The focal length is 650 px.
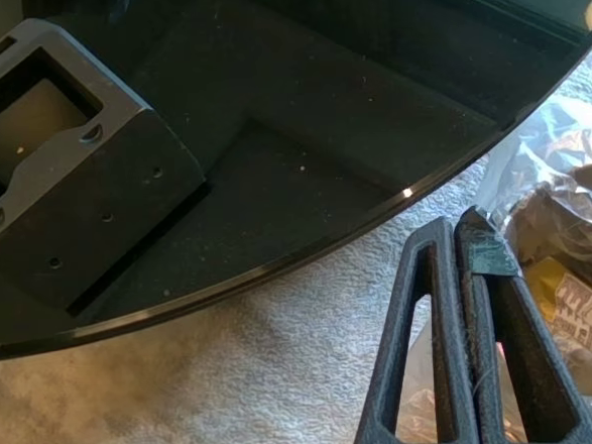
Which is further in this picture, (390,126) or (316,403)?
(316,403)

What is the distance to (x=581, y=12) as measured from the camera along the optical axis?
1.080 feet

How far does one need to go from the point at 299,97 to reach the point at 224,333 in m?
0.449

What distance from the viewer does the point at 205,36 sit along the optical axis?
363 millimetres

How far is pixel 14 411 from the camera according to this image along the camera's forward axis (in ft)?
2.441

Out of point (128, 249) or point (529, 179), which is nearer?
point (128, 249)

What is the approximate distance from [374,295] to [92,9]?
1.457 feet

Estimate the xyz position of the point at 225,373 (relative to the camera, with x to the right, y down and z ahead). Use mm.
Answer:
(-75, 168, 717)

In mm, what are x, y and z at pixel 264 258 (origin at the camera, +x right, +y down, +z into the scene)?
(-13, 18, 306)

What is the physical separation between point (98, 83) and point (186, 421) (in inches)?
18.96

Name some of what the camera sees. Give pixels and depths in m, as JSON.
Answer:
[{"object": "yellow wrapper", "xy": [577, 317], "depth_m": 0.542}]

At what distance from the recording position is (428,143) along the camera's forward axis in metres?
0.316

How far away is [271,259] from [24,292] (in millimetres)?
107

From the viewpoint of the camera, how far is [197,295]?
1.015 ft

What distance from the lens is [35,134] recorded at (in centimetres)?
34.3

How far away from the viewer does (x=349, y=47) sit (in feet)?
1.128

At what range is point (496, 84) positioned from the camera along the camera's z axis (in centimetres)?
32.1

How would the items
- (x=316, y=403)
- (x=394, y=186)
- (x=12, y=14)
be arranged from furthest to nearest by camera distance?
(x=316, y=403) > (x=12, y=14) > (x=394, y=186)
